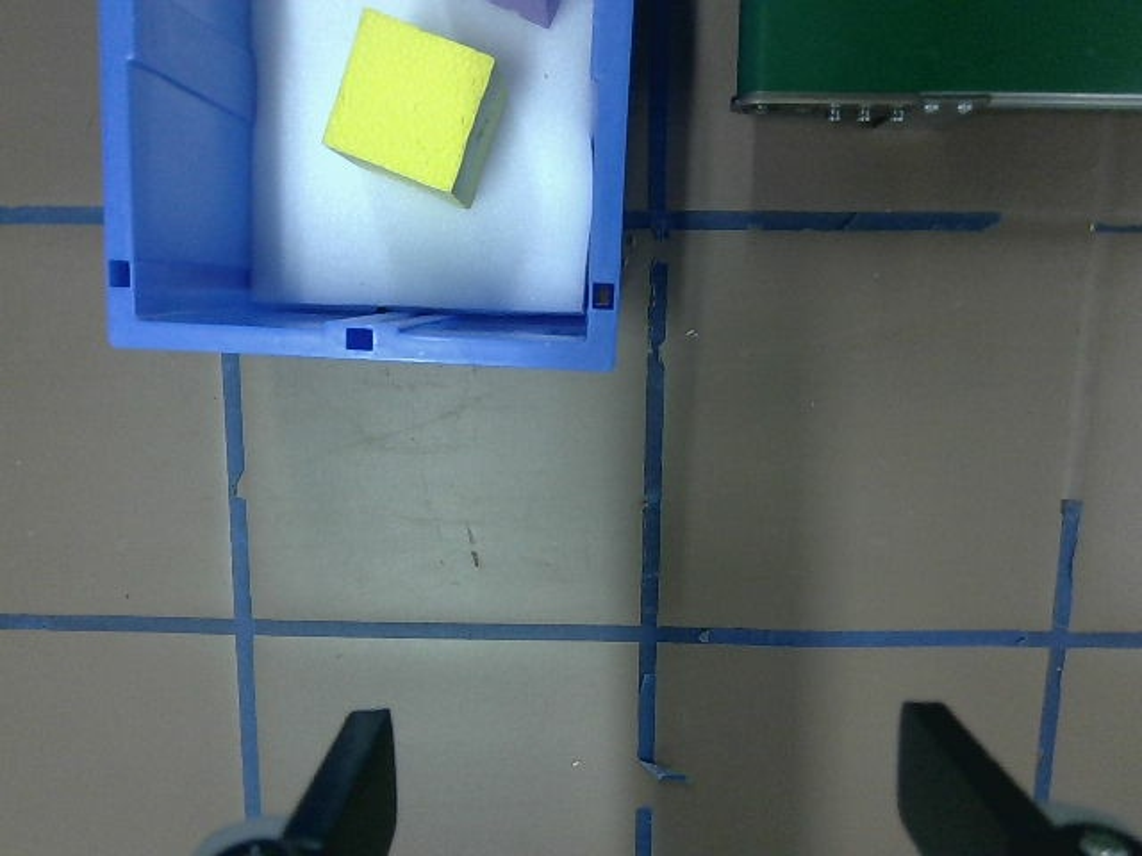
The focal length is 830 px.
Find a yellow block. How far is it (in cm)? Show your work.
Pixel: (411, 125)
Opposite edges: (390, 175), (440, 36)
Span in the image = sqrt((440 - 390)^2 + (175 - 36)^2) = 148 px
Actual span ≈ 6.2 cm
Depth = focal length * actual span / span in the image = 830 * 6.2 / 148 = 34.8 cm
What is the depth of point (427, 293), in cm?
43.0
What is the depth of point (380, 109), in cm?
35.8
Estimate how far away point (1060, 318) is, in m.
0.458
